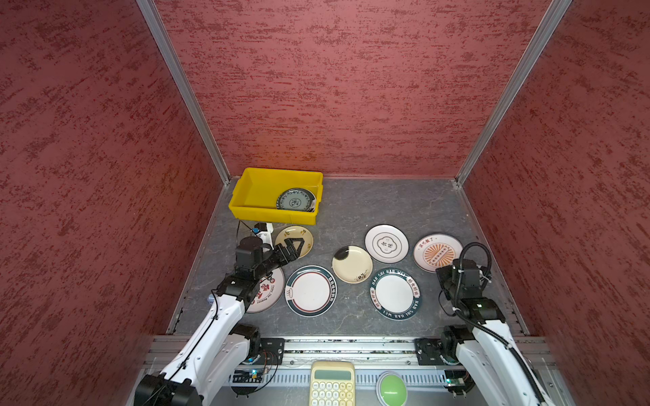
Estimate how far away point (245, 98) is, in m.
0.96
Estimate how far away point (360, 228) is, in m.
1.06
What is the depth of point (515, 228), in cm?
91.1
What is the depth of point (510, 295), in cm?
92.7
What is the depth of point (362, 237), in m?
1.03
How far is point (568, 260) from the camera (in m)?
0.71
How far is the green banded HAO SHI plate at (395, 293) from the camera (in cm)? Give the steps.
Edges: (395, 267), (395, 319)
Real size ≈ 17.9 cm
Size in pixels = 319 - 267 = 52 px
Focal length ≈ 250 px
Distance = focal length * real size / size in pixels = 250 * 17.9 / 52 = 86.1 cm
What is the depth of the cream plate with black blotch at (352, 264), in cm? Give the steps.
Edges: (352, 246), (352, 283)
Real size ≈ 14.4 cm
Size in pixels = 283 - 246 = 37 px
Distance = focal length * real size / size in pixels = 250 * 14.4 / 37 = 97.3 cm
